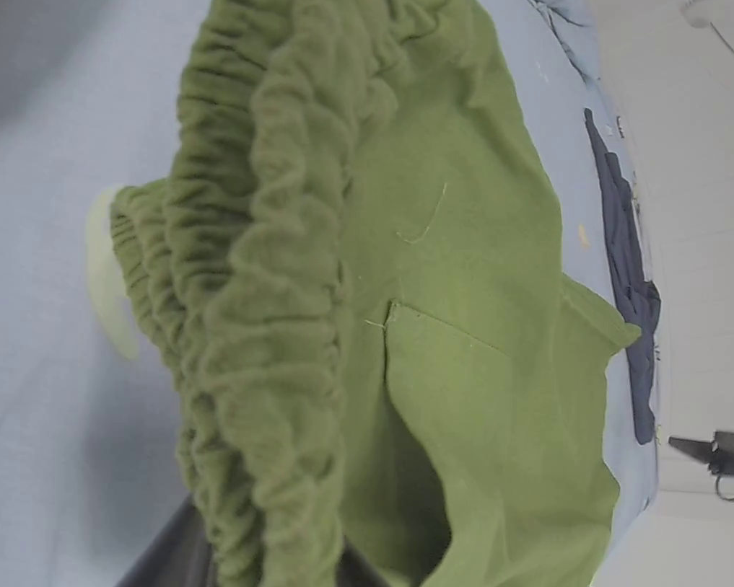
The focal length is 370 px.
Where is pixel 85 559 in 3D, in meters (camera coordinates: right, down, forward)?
(-0.080, 0.084, 0.076)

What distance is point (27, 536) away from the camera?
65mm

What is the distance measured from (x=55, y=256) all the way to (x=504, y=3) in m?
0.678

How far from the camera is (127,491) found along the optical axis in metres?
0.090

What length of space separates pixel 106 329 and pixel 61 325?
0.045 ft

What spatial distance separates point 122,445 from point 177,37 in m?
0.158

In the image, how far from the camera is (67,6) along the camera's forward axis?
8.8 cm

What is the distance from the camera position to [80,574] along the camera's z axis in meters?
0.074

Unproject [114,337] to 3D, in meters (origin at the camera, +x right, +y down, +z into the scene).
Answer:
(-0.075, 0.013, 0.094)

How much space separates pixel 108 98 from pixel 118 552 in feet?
0.510

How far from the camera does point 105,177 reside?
97 millimetres

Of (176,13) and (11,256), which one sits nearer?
(11,256)

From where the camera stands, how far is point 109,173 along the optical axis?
0.098 metres

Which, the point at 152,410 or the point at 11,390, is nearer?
the point at 11,390

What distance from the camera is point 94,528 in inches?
3.16

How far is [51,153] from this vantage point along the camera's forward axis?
0.277ft

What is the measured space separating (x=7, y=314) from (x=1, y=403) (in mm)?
26

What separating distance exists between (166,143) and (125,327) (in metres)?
0.068

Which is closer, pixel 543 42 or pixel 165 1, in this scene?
pixel 165 1

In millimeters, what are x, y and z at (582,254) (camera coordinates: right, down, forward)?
(267, -46, 452)

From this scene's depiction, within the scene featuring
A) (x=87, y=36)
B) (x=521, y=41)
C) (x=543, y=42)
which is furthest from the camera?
(x=543, y=42)

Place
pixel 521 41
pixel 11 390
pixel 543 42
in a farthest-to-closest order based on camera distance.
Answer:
1. pixel 543 42
2. pixel 521 41
3. pixel 11 390

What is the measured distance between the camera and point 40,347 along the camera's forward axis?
78 mm
